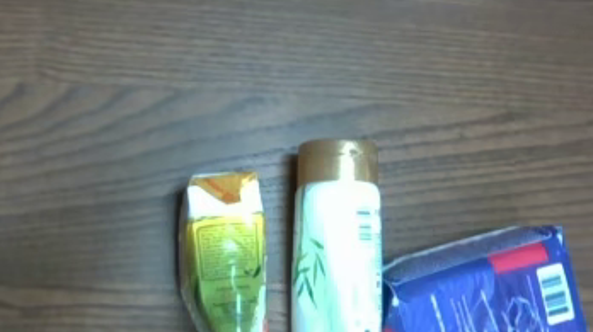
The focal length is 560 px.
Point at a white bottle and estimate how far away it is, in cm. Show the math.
Pixel: (338, 218)
Endpoints: (292, 322), (380, 322)
Apparent size = 380 - 292 = 88 px
True size ≈ 5.2 cm
Distance from the camera = focal length * true size / apparent size = 560 * 5.2 / 88 = 33.1 cm
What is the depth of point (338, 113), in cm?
36.3
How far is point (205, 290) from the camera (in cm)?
28.7
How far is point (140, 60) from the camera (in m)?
0.34
